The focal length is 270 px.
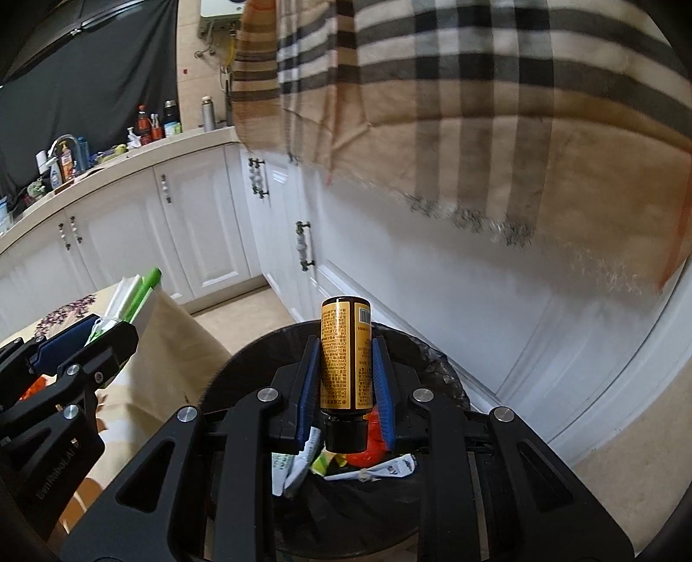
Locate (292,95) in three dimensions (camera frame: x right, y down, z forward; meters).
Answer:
(-0.079, -0.261, 0.309)

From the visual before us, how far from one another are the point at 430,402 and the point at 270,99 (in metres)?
0.496

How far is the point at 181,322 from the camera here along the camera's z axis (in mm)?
358

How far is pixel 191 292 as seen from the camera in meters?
1.097

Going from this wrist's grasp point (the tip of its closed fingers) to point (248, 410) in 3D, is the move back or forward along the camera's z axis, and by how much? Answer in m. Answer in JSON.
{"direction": "back", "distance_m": 0.061}

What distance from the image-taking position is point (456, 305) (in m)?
0.284

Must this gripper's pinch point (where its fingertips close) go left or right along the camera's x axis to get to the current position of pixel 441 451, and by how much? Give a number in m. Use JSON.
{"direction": "right", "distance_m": 0.023}

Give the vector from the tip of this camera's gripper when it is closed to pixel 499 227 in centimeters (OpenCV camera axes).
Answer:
(10.5, -7.3, 3.3)

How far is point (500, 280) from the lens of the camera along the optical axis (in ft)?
0.727

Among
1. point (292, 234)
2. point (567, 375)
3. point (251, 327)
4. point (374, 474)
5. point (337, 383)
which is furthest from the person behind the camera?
point (251, 327)

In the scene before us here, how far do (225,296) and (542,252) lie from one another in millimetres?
1304

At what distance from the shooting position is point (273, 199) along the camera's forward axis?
70.2cm

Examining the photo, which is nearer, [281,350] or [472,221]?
[472,221]

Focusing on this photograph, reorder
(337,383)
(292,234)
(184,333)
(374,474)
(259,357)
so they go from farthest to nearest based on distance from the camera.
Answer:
(292,234) → (184,333) → (259,357) → (374,474) → (337,383)

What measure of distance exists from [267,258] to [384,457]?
35.37 inches

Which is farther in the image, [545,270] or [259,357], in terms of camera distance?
[259,357]

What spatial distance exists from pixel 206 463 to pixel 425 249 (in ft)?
0.944

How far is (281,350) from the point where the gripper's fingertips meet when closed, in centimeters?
21.5

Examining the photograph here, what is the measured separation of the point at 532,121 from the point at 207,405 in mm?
375

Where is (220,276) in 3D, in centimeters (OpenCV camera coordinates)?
(-59.7, -0.9, 115.5)

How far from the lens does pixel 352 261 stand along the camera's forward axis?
0.452m

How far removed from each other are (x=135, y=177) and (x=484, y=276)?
1114 millimetres

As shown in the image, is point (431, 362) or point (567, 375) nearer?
point (567, 375)

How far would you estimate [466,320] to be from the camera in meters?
0.276

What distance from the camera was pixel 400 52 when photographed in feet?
0.492

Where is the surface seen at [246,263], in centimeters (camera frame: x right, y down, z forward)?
(-47.7, -7.2, 119.7)

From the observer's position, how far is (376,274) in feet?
1.322
